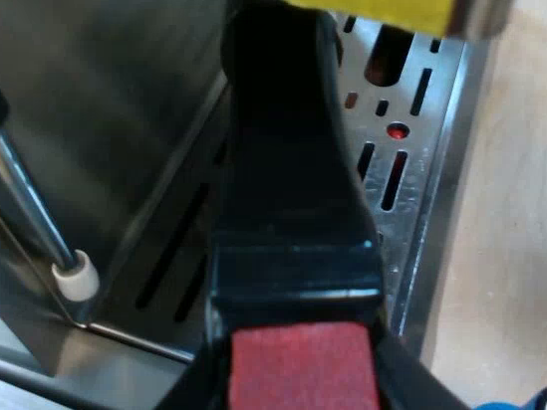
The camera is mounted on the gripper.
**Question:** distance from camera to pixel (97, 370), in centimeters?
**Answer:** About 22.1 centimetres.

**Question:** Range to pixel (278, 353), in centimeters?
**Answer:** Roughly 9.4 centimetres.

**Question:** camera to pixel (223, 399) distance pls
(in centimeters)
**Answer:** Around 9.2 centimetres.

